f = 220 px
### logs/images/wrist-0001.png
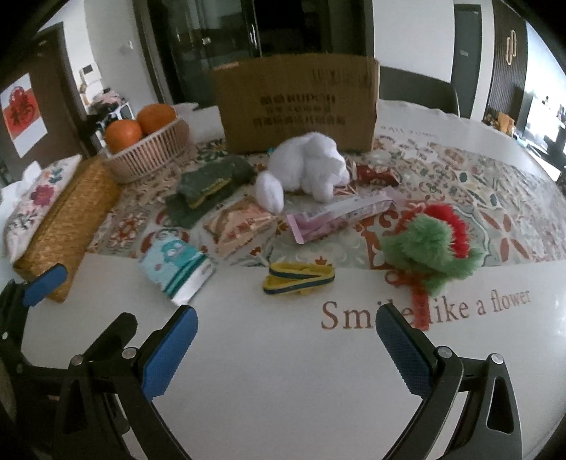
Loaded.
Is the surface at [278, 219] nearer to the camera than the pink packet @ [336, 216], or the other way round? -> the pink packet @ [336, 216]
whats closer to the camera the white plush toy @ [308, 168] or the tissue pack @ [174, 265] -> the tissue pack
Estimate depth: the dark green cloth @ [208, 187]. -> 24.9 cm
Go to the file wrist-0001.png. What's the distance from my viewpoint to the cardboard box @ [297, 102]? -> 25.4 cm
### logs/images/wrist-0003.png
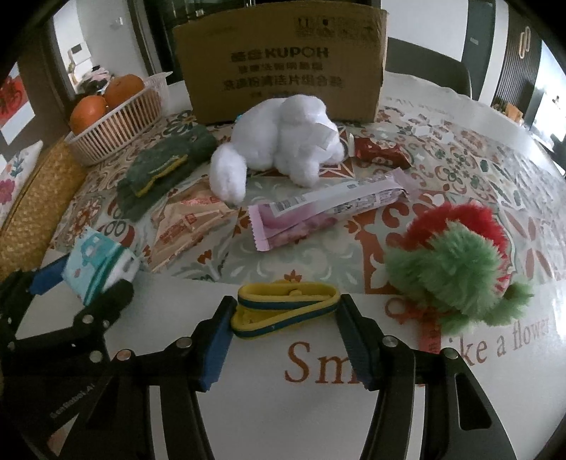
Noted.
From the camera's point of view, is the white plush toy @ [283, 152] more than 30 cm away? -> no
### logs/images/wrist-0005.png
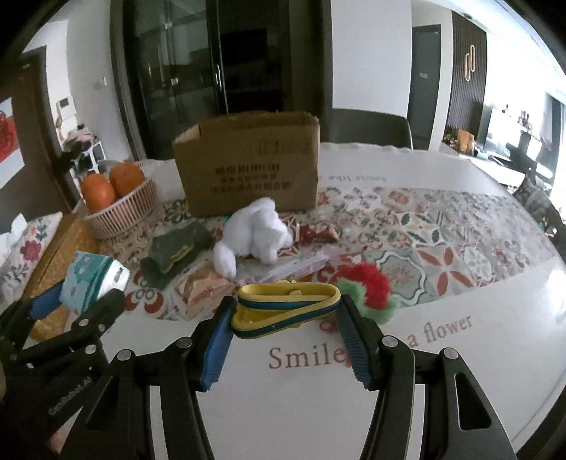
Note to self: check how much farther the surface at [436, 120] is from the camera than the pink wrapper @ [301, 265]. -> 174.0 cm
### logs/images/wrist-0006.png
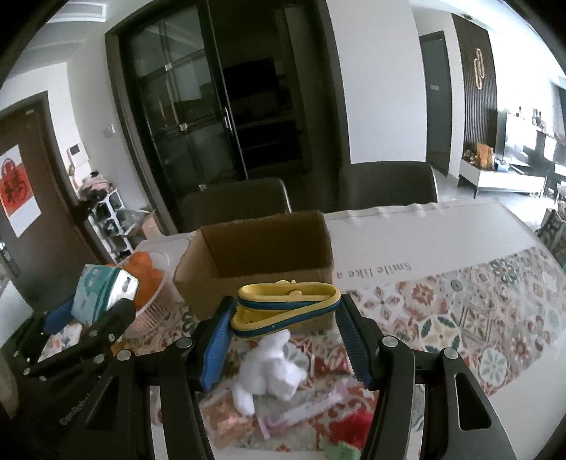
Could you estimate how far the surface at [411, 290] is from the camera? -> 37.4 cm
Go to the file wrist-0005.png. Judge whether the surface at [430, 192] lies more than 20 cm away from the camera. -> yes
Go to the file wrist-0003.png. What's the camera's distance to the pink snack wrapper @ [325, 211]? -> 13.6 cm
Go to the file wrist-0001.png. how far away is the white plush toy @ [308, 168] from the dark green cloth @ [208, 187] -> 12.1 cm
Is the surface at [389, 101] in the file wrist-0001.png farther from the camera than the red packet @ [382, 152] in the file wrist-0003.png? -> yes
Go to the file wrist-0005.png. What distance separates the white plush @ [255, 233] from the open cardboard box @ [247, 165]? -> 11.3 cm
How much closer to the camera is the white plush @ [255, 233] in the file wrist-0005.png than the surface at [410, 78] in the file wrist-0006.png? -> 63.7 cm
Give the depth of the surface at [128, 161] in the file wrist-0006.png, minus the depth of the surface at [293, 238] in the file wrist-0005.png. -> 95.2 cm
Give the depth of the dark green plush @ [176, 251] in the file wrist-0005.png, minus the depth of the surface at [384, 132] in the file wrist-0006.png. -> -89.1 cm
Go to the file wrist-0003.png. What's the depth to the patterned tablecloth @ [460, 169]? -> 18.3 cm
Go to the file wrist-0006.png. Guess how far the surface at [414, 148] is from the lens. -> 123.0 cm
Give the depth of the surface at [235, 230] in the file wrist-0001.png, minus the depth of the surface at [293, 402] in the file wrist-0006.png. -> -6.7 cm
